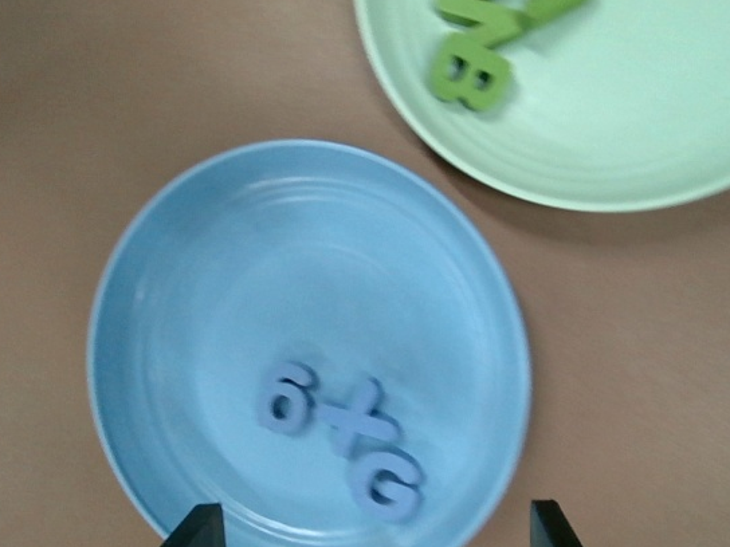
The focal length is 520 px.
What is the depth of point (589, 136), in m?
0.216
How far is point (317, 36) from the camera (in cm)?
23.9
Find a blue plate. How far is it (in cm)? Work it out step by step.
Position in the image: (309, 256)
Edges: (121, 238), (498, 499)
Apparent size = sqrt((498 - 121)^2 + (499 - 238)^2) = 459 px
Actual size ≈ 20.1 cm
Distance from the camera = focal length * actual size / apparent size = 520 * 20.1 / 459 = 22.8 cm
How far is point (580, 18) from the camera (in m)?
0.216
